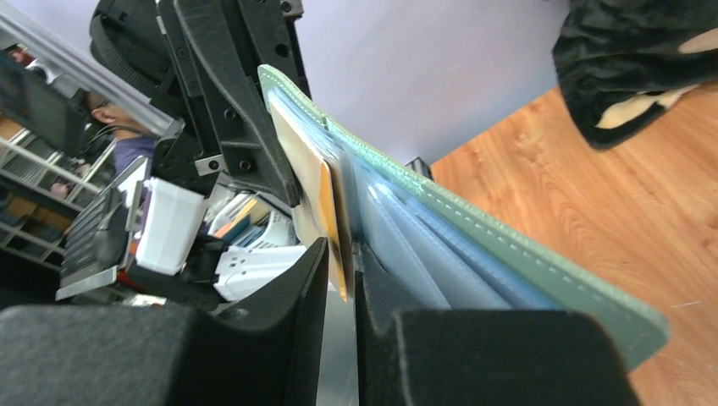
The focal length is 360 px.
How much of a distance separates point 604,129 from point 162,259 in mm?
585

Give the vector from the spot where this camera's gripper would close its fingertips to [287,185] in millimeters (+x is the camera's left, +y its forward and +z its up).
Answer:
(23, 5, 26)

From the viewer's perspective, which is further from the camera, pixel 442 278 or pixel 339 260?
pixel 339 260

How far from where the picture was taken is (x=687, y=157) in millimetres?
399

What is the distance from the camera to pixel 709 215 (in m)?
0.358

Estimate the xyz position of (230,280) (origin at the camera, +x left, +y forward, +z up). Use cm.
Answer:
(16.1, 46.8, -10.3)

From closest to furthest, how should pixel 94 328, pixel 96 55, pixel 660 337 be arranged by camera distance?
pixel 94 328, pixel 660 337, pixel 96 55

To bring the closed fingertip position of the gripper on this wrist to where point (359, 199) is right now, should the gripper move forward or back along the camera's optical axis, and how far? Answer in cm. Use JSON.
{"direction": "back", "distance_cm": 2.7}

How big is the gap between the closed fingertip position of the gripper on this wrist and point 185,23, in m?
0.132

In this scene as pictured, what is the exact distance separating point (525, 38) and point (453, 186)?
10.22 inches

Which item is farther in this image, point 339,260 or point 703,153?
point 703,153

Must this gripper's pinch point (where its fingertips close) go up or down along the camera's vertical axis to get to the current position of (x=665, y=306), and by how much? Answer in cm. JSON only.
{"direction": "down", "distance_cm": 8.1}

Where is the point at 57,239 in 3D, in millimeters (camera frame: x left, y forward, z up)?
(3086, 3736, -405)

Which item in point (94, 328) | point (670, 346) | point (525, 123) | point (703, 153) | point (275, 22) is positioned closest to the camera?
point (94, 328)

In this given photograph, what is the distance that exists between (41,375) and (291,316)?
1.76 inches

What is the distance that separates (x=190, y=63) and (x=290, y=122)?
0.317 feet

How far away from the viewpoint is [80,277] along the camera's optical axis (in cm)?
62.5

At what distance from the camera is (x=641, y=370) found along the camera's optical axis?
32.9 centimetres

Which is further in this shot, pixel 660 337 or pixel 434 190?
pixel 434 190

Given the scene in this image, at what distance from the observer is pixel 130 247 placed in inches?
20.30

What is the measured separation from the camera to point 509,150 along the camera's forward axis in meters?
0.587

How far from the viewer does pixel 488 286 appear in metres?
0.089

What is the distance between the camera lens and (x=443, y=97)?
64.8 cm

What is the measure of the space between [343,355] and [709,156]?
53.4 centimetres

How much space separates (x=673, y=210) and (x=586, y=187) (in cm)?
9.5

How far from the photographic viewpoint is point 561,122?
544mm

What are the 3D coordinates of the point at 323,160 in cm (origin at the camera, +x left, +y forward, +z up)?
(1.1, 11.9, 1.3)
